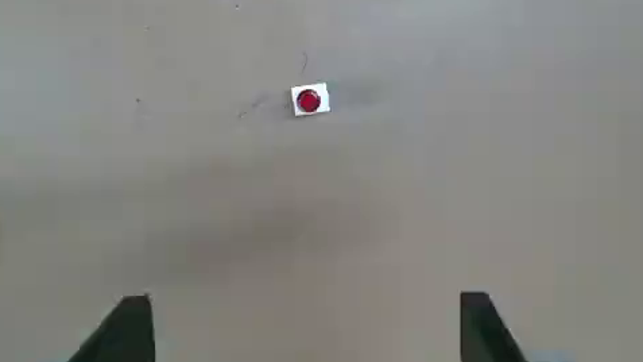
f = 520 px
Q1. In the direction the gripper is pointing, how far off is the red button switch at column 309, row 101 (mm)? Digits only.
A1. 365

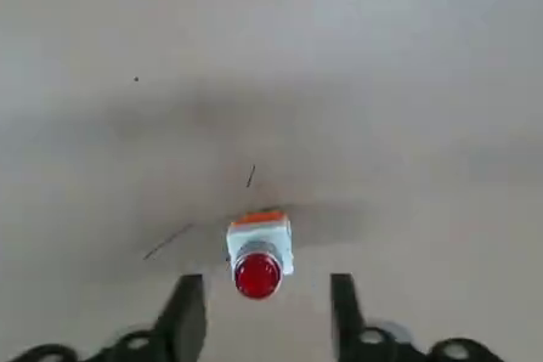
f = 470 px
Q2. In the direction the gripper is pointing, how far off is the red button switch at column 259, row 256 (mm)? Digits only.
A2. 98

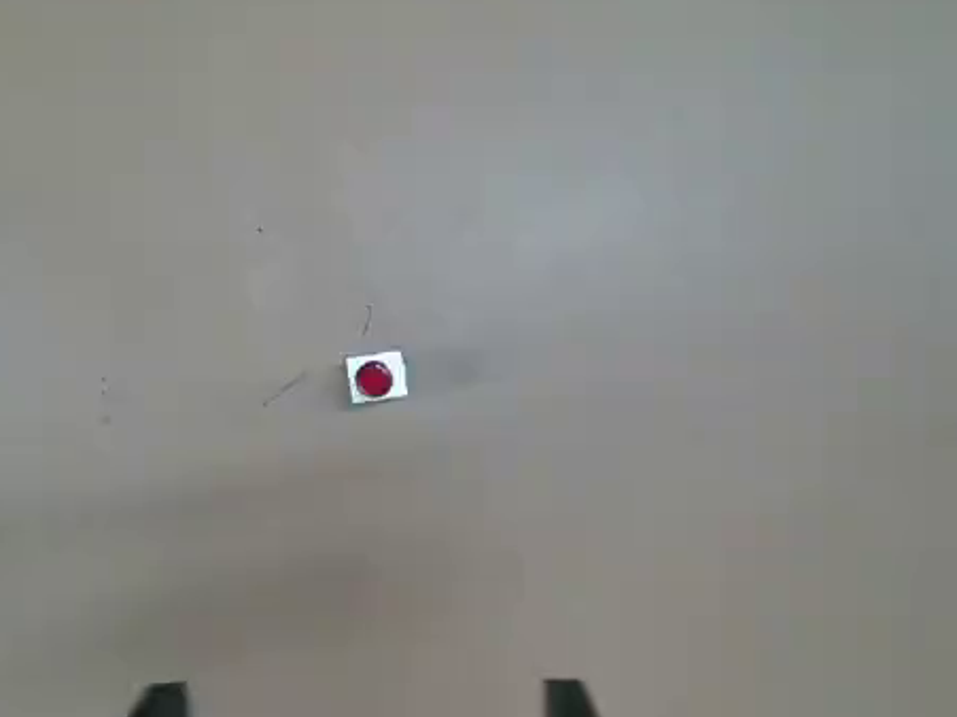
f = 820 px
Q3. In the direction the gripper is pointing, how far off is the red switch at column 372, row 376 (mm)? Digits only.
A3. 359

